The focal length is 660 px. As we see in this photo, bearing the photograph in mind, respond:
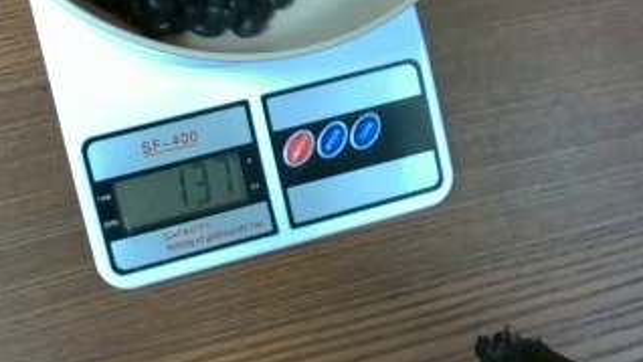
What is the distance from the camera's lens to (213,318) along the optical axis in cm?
27.8

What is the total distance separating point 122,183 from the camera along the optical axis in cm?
24.8

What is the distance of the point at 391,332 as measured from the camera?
11.80 inches

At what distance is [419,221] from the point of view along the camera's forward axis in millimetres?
304

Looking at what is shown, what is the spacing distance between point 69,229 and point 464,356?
18.0cm

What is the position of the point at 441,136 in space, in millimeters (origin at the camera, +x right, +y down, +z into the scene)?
(48, -19, 286)

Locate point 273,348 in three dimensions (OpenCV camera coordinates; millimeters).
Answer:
(-21, 71, 285)

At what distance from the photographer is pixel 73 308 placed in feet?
0.857

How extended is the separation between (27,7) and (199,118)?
0.090 metres

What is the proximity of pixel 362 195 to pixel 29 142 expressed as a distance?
140 millimetres

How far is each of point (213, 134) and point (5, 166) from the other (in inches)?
3.47

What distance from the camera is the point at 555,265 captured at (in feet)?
1.056

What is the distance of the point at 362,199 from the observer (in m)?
0.279

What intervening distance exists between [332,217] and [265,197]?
0.029m

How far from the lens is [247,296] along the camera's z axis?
28.2 cm

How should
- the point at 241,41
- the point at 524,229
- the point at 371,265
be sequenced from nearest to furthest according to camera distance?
the point at 241,41
the point at 371,265
the point at 524,229

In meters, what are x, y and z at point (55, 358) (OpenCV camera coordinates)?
(-0.109, 0.074, 0.259)

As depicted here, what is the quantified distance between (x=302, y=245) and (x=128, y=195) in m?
0.080

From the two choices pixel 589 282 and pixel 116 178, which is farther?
pixel 589 282

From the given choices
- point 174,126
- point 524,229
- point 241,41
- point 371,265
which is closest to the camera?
point 241,41

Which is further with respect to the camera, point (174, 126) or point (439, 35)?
point (439, 35)

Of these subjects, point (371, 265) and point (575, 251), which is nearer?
point (371, 265)

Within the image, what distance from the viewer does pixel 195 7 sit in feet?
0.741
